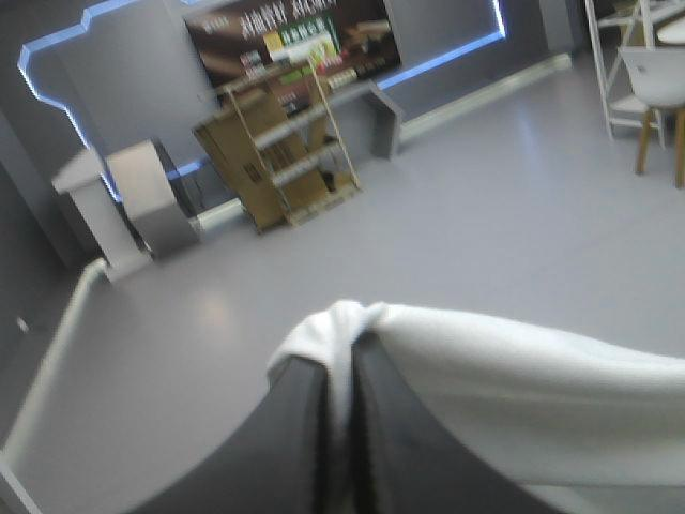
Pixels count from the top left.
[request] Pixel (466, 86) is how far from pixel (171, 152)?
A) 3.11m
B) 5.35m
C) 9.20m
[reply] A) 3.11m
[request] Pixel (89, 156) is how far from pixel (113, 247)?
A) 0.89m
B) 1.93m
C) 0.41m
[reply] A) 0.89m
[request] Pixel (243, 176) is how far from pixel (154, 107)?
A) 1.12m
B) 1.80m
C) 2.88m
[reply] A) 1.12m
[request] Depth estimate for pixel (171, 152), please.
A) 1.09m
B) 5.09m
C) 2.36m
D) 0.50m
[reply] B) 5.09m
[request] Given pixel (466, 86) and pixel (243, 176), return the one closer to the camera.
A) pixel (243, 176)
B) pixel (466, 86)
[reply] A) pixel (243, 176)
[request] please estimate depth for pixel (154, 107)
A) 10.09m
B) 4.95m
C) 2.43m
[reply] B) 4.95m
[request] depth of pixel (89, 156)
A) 9.54m
B) 4.92m
[reply] B) 4.92m
[request] what is distance of pixel (113, 247) to the camera
A) 11.01m
B) 5.15m
C) 50.31m
D) 23.54m
[reply] B) 5.15m
